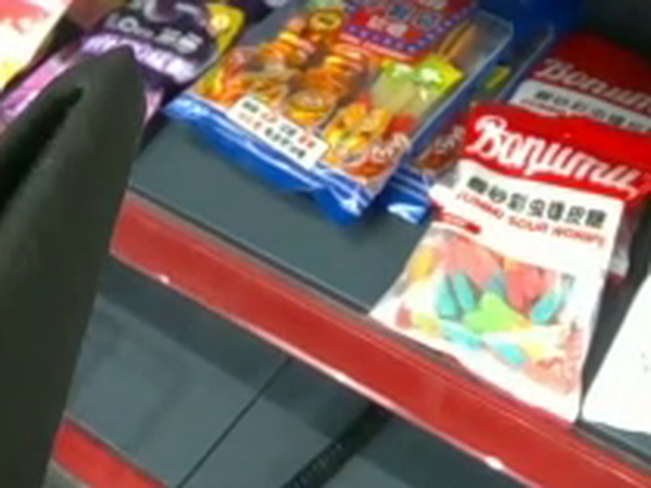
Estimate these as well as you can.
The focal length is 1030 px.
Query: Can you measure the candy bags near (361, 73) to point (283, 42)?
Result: about 63 mm
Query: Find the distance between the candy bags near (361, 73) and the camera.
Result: about 663 mm
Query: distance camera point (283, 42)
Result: about 689 mm
